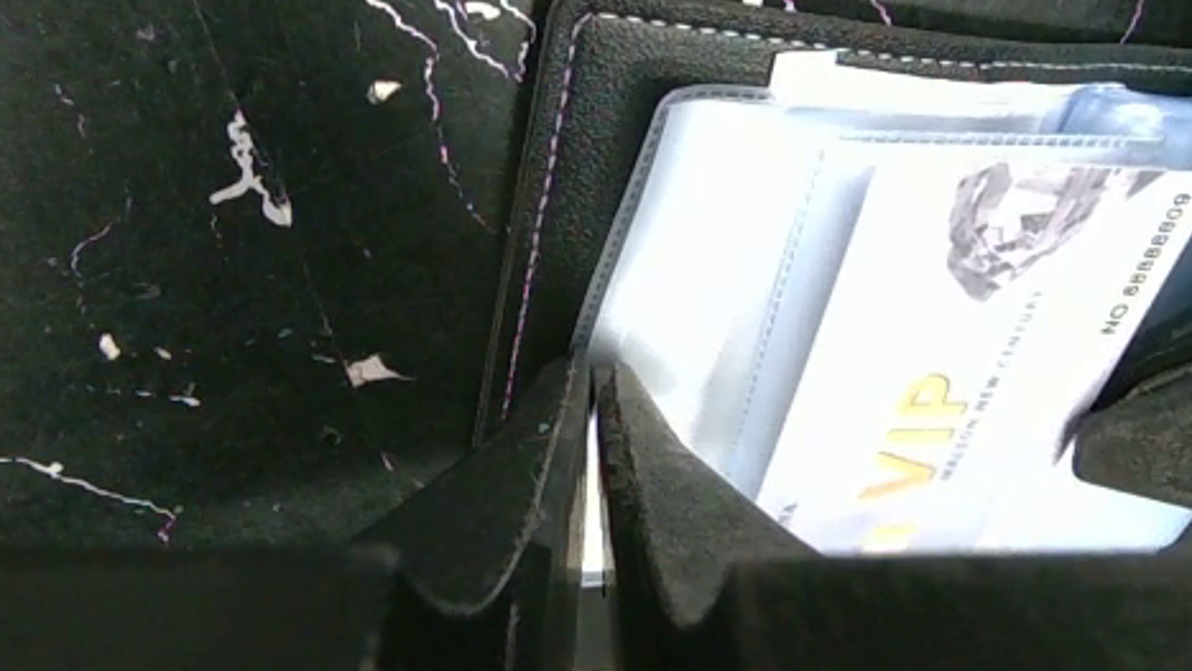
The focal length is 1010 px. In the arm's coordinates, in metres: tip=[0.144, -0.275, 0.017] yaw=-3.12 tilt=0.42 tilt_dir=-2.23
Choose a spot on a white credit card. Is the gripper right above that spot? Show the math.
White credit card: pixel (996, 284)
Spot straight below the gripper: (583, 366)
Error right in the picture ≈ 0.058 m
Error up in the picture ≈ 0.014 m
Picture right, in the arm's axes = (cos(yaw), sin(yaw)) = (cos(-3.12), sin(-3.12)) = (-1.000, -0.022)
Picture up, in the arm's axes = (-sin(yaw), cos(yaw)) = (0.022, -1.000)
Move = error right × picture right + error up × picture up = 0.058 × (-1.000, -0.022) + 0.014 × (0.022, -1.000) = (-0.058, -0.015) m
Goal = tip + move = (0.144, -0.275) + (-0.058, -0.015) = (0.086, -0.290) m
Length of the move = √((-0.058)² + (-0.015)²) = 0.060 m
Lined up (within 0.02 m)? 0.060 ≥ 0.02, so no
